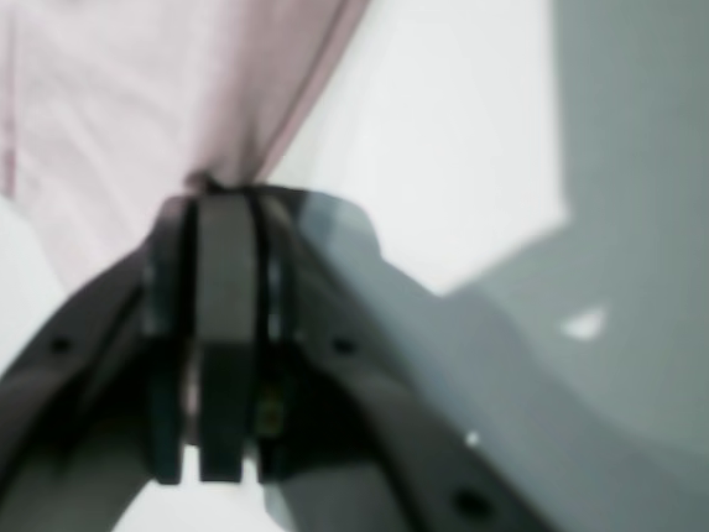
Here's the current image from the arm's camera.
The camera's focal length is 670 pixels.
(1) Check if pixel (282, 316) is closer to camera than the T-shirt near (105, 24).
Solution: yes
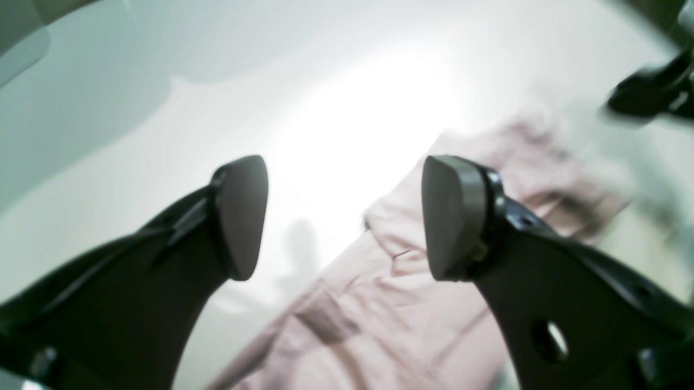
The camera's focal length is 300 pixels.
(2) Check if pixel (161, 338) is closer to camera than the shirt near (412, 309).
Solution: yes
